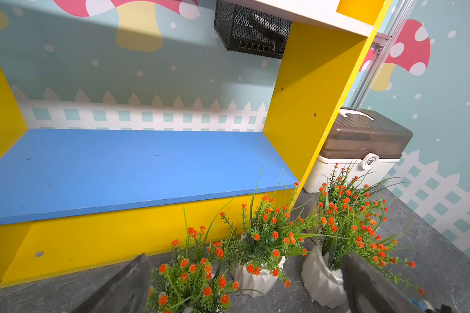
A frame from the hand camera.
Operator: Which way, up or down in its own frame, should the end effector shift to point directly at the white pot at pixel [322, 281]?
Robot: down
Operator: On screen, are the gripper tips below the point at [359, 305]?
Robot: No.
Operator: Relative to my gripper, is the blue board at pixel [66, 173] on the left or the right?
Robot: left
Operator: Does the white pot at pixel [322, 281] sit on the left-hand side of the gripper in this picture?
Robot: No.
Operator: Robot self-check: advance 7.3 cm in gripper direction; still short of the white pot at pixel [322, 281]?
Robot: Yes.
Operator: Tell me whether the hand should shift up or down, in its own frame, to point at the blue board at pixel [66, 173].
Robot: down
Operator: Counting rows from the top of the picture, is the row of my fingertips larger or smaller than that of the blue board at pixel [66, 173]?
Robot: Larger.
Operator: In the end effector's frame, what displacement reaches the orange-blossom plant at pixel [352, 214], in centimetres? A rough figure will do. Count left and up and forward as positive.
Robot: -17, -12, 17
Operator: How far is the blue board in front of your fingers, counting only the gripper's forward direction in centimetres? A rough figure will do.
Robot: 19
